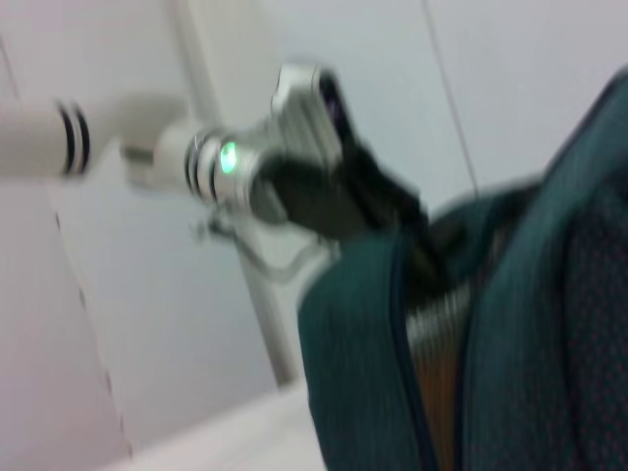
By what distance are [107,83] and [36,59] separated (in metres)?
0.151

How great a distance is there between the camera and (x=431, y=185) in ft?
2.560

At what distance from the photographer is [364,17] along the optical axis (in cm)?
79.3

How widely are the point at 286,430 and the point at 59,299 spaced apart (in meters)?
0.835

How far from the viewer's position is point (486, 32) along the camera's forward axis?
642mm

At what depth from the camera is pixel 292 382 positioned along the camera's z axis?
4.609 feet

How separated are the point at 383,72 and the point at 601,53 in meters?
0.306

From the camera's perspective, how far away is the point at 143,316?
52.25 inches

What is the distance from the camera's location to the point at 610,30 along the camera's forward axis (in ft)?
1.746

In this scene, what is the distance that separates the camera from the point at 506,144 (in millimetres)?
663

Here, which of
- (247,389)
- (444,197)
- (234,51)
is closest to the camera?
(444,197)

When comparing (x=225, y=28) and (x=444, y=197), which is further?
(x=225, y=28)

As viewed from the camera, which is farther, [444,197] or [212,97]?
[212,97]

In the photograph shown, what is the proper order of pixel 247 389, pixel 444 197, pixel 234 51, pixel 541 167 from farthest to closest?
pixel 247 389 → pixel 234 51 → pixel 444 197 → pixel 541 167

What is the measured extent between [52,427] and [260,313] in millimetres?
493

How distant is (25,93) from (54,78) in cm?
6.9

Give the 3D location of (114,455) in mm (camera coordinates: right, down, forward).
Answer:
(-441, 468, 1284)

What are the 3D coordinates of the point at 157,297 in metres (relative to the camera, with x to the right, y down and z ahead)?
(-0.366, 0.135, 1.336)

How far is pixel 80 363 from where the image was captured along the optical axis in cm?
128.8

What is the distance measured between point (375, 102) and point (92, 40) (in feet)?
2.616

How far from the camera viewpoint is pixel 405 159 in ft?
2.642

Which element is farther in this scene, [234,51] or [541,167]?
[234,51]

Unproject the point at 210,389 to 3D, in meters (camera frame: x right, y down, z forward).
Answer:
(-0.249, 0.344, 1.351)
